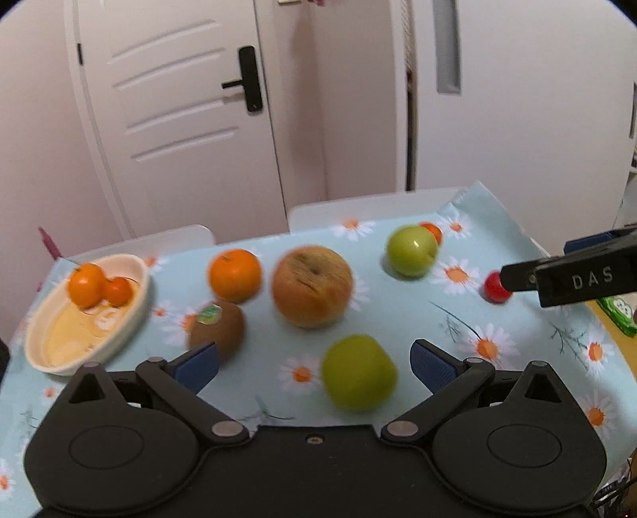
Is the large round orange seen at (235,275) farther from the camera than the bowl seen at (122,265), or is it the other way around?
bowl
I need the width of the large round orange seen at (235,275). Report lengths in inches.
2
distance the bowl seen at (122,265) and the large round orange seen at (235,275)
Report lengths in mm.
195
